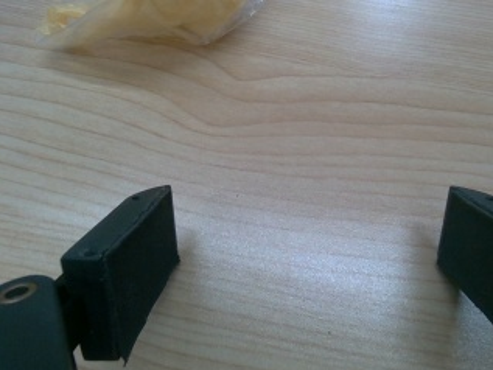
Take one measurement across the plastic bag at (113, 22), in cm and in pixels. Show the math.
Physical span ≈ 9.4 cm
Opposite edges: (42, 24), (243, 20)
Apparent span = √((243 − 42)² + (24 − 20)²) = 201 px
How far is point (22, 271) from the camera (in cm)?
10.1
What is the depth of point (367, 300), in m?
0.098
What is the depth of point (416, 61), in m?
0.143
